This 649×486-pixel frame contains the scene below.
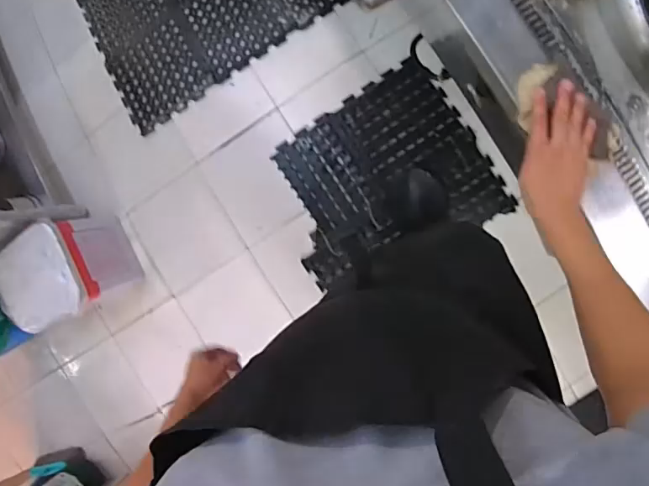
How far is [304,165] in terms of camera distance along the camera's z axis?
4.621 ft

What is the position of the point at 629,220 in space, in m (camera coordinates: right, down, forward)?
(0.414, -0.018, 0.617)

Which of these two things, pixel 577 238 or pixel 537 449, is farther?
pixel 577 238

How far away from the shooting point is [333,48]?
1.36 m

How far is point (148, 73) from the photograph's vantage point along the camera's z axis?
143.5 cm

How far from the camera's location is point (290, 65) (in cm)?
137.5

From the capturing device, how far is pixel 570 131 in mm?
602

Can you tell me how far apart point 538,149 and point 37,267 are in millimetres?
1178

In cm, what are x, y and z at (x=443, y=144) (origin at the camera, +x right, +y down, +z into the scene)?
(32.3, -26.4, 135.9)

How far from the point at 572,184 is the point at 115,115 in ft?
4.38

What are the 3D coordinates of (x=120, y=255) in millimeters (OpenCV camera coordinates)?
(-627, 53, 1511)

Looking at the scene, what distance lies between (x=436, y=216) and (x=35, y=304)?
1075 millimetres

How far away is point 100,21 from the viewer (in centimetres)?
143.9

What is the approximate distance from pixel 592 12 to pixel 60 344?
5.747 feet

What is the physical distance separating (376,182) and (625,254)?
0.84 meters

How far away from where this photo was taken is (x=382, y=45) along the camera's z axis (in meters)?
1.34

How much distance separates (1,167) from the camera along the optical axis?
1346 mm

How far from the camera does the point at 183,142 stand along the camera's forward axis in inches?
56.86

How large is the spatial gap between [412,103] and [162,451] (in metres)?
1.20
